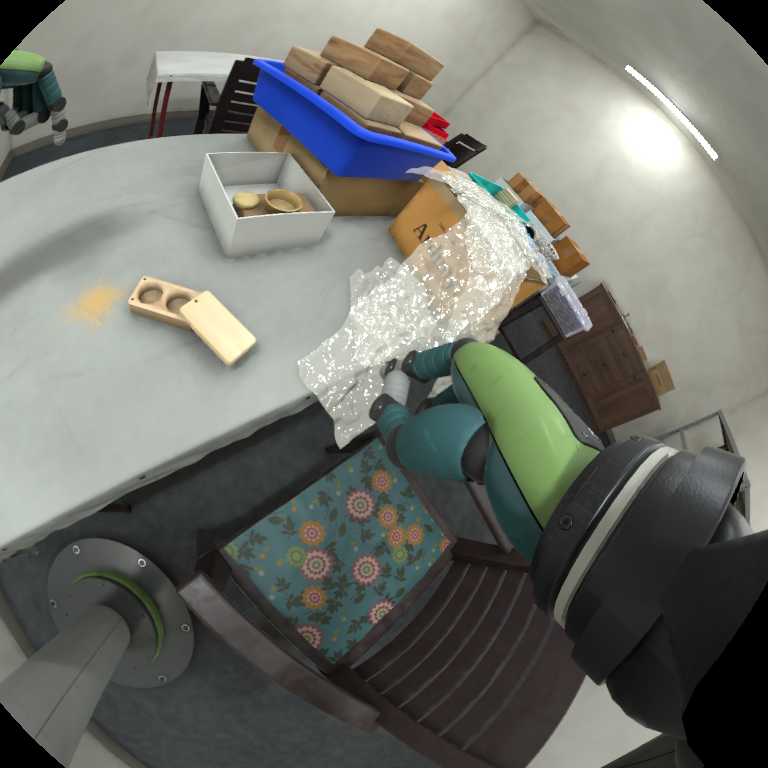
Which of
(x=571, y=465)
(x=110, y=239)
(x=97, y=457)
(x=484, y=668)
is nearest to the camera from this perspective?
(x=571, y=465)

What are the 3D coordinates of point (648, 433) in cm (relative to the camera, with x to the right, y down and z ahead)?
(312.7, 58.5, 255.2)

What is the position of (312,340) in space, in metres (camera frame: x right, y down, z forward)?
(-0.101, -0.061, 0.413)

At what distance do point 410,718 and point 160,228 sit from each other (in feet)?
3.089

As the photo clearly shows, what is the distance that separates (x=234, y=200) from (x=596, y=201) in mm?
3439

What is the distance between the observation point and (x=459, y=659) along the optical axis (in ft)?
1.423

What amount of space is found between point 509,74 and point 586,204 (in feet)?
6.282

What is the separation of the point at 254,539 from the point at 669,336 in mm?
3705

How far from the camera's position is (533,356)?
4.879 feet

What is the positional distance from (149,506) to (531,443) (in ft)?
3.566

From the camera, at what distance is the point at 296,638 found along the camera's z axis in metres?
0.455

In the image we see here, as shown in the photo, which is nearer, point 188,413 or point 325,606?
point 188,413

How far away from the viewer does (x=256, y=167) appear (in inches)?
16.99

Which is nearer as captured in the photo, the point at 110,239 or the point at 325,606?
the point at 110,239

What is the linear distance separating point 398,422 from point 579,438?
0.277 ft

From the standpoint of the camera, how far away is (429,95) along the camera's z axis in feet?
7.787

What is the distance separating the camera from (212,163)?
0.362m

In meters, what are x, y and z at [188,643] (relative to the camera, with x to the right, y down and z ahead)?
(-0.611, 0.811, 0.542)

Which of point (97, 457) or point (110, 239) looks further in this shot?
point (110, 239)

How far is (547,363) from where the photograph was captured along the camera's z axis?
255.2 cm

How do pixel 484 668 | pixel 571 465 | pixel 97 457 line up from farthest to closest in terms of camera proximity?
1. pixel 484 668
2. pixel 97 457
3. pixel 571 465

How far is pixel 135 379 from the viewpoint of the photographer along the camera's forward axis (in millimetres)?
262

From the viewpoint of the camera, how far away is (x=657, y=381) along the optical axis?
2119 mm
